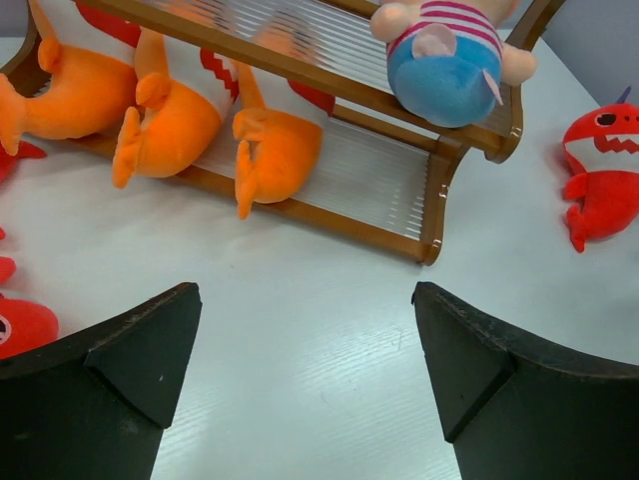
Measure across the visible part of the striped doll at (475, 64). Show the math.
Actual size ≈ 11.8 cm
Endpoints: (387, 64), (535, 64)
Size in the image = 535 - 387 = 148 px
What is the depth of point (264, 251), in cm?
41.0
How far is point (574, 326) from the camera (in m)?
0.455
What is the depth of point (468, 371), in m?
0.097
